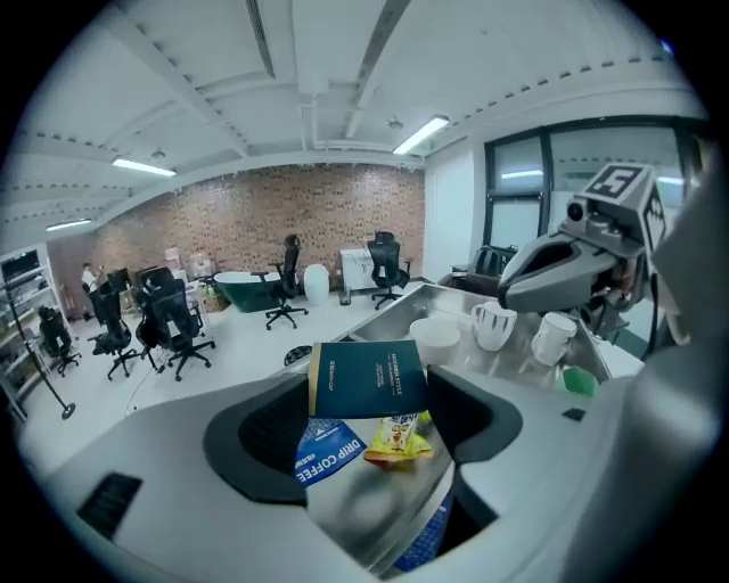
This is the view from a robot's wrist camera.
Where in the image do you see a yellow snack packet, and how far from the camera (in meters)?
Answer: column 400, row 436, 0.15 metres
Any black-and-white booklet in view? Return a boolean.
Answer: False
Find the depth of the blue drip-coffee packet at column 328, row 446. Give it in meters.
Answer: 0.16 metres
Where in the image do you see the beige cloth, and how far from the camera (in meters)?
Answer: I'd need a view that shows the beige cloth, and this one doesn't.
